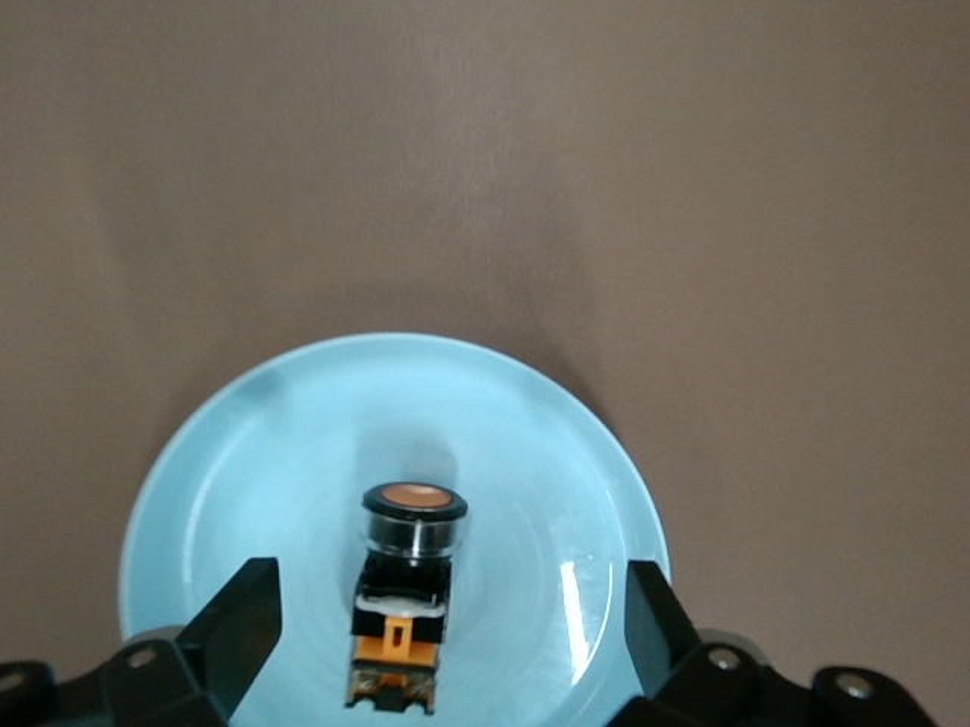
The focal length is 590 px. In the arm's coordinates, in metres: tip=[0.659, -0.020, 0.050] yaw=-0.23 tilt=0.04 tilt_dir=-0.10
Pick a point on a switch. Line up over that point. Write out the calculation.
Switch: at (402, 594)
Going straight down, the gripper lands at: (454, 555)
Gap right in the image ≈ -0.017 m
Gap up in the image ≈ -0.009 m
Image right, in the arm's axes = (cos(yaw), sin(yaw)) = (cos(-0.23), sin(-0.23)) = (0.974, -0.228)
Image up, in the arm's axes = (-sin(yaw), cos(yaw)) = (0.228, 0.974)
Move = gap right × image right + gap up × image up = -0.017 × (0.974, -0.228) + (-0.009) × (0.228, 0.974) = (-0.019, -0.005) m
Target = tip + move = (0.659, -0.020) + (-0.019, -0.005) = (0.640, -0.025) m
Distance to move = √((-0.019)² + (-0.005)²) = 0.01965 m
Lined up before moving (within 0.02 m)? 0.01965 < 0.02, so yes
